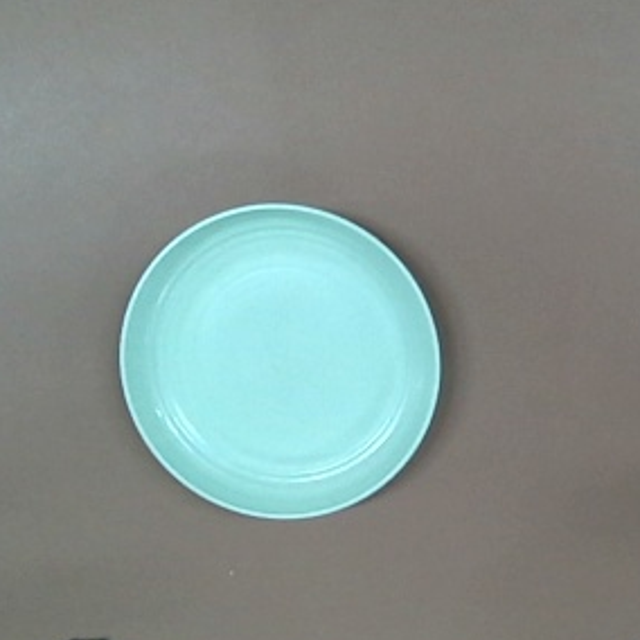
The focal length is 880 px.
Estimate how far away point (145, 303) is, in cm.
53.8
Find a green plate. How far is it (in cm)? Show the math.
Position in the image: (278, 361)
Opposite edges: (120, 361), (440, 361)
Apparent size = 440 - 120 = 320 px
True size ~ 19.9 cm
Distance from the camera = focal length * true size / apparent size = 880 * 19.9 / 320 = 54.7 cm
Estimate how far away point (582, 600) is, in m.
0.59
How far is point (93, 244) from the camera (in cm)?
55.3
